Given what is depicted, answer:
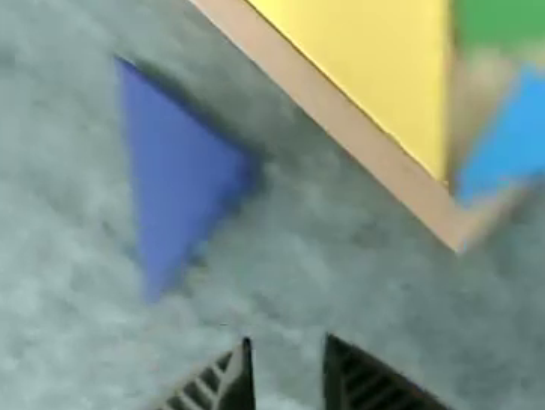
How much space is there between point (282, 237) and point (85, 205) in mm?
57

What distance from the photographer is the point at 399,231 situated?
6.70 inches

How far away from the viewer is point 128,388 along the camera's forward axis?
0.621ft

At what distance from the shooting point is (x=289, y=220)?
7.00 inches

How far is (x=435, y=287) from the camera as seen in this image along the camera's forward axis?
16.8 cm

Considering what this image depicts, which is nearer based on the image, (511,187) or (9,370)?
(511,187)

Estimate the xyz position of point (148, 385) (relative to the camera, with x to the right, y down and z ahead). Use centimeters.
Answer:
(-3.4, 5.0, 18.8)

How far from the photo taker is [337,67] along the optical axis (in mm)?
168

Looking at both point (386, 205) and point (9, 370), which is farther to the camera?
point (9, 370)

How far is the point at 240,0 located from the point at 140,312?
3.39 inches

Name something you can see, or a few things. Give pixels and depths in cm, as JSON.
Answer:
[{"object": "dark blue triangle", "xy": [176, 171], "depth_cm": 17.9}, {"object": "tray", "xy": [294, 73], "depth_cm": 17.4}]

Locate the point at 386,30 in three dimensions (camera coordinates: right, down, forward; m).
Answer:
(0.027, -0.041, 0.164)

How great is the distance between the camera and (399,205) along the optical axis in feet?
0.559

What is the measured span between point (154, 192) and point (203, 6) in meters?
0.049

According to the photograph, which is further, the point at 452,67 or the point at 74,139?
the point at 74,139

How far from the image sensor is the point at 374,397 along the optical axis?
4.13 inches

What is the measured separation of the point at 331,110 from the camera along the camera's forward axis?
0.561 ft
